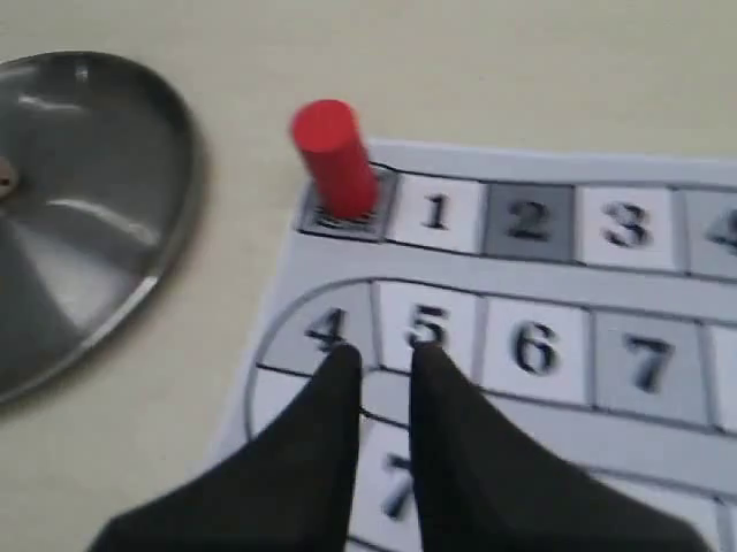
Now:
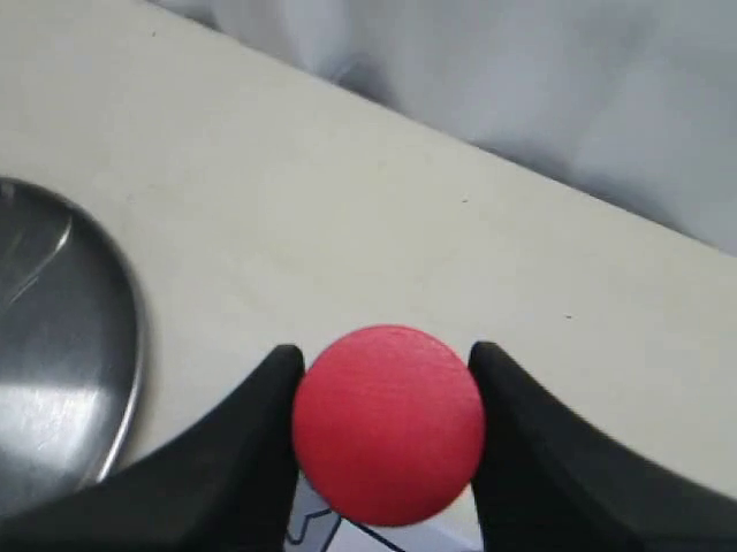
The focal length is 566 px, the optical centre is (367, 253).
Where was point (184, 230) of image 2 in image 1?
[198, 56]
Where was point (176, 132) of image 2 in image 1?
[168, 0]
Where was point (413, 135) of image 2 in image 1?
out of view
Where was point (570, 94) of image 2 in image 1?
out of view
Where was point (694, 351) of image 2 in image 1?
out of view
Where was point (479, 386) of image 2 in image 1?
on the gripper
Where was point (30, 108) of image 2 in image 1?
[44, 24]
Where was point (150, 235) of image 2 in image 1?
[171, 67]
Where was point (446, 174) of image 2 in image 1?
out of view
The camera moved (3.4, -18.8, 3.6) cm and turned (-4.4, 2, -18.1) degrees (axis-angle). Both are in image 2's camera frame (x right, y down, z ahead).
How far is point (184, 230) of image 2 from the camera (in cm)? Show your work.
In image 1: (198, 56)
Lens distortion: small
With the camera's turn undone = (198, 56) rotated by (4.4, -2, 18.1) degrees = (250, -44)
Parallax in y = -44 − 230 = -274 px
Pixels from centre = -44 − 253 = -297 px
Depth = (focal length × move down − pixels from centre × move ahead) ÷ parallax = (566 × (-18.8) − (-297) × 3.6) ÷ (-274) = (-10640.8 − (-1069.2)) ÷ (-274) = -9571.6 ÷ (-274) = 34.9 cm
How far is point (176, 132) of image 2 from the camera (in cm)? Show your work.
In image 1: (168, 0)
Lens distortion: small
With the camera's turn undone = (168, 0) rotated by (4.4, -2, 18.1) degrees = (238, -113)
Parallax in y = -113 − 132 = -245 px
Pixels from centre = -113 − 253 = -366 px
Depth = (focal length × move down − pixels from centre × move ahead) ÷ parallax = (566 × (-18.8) − (-366) × 3.6) ÷ (-245) = (-10640.8 − (-1317.6)) ÷ (-245) = -9323.2 ÷ (-245) = 38.1 cm
